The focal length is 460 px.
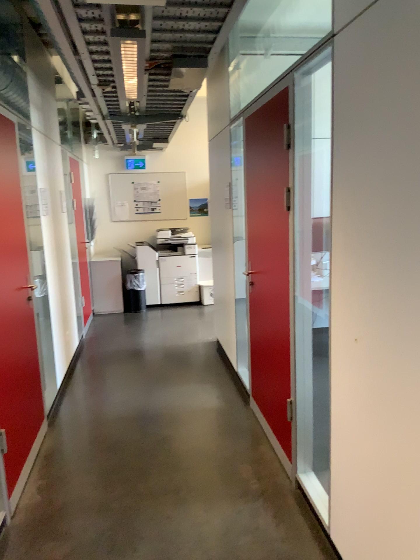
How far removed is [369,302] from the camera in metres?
1.54

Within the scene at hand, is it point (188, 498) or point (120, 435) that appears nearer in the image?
point (188, 498)

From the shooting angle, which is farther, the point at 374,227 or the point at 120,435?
the point at 120,435

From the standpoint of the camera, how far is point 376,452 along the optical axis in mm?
1559

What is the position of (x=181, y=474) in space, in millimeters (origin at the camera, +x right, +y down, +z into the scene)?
(-160, 1165, 2691)

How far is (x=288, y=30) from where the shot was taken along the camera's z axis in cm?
419

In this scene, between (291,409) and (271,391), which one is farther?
(271,391)

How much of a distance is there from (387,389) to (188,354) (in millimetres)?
3403

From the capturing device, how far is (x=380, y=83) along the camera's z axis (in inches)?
54.8

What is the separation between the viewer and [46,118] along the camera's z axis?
391 centimetres

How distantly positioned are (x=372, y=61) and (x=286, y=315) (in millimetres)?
1384

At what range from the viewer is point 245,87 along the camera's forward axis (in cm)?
364

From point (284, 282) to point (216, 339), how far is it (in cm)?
256

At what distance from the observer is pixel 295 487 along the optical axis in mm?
2514

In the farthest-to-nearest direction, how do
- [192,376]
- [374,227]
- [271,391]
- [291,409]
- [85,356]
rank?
[85,356] → [192,376] → [271,391] → [291,409] → [374,227]

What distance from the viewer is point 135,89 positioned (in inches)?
101

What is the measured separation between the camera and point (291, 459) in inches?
105

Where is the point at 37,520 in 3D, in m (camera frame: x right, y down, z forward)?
(-0.87, 1.24, 2.34)

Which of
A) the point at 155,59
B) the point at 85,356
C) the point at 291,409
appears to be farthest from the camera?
the point at 85,356

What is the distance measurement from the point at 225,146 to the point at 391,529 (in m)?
3.24

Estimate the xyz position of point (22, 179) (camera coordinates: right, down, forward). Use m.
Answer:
(-1.20, -0.60, 2.96)

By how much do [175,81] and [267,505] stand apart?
2415mm

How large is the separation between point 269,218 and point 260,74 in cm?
146
